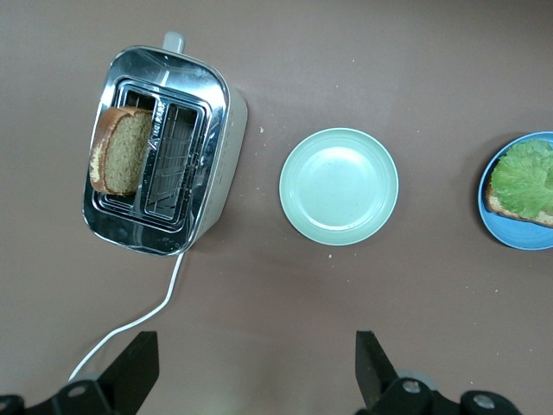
Work out whether, in its camera frame, the gripper shifts up or down to point straight at the toaster at (165, 147).
Answer: up
How far must I translate sideways so my jaws align with the toaster at (165, 147)?
Answer: 0.133 meters left
If the hand keeps moving straight where it points, how far until the fingertips are level with the toaster at (165, 147)?
Answer: 0.266 meters
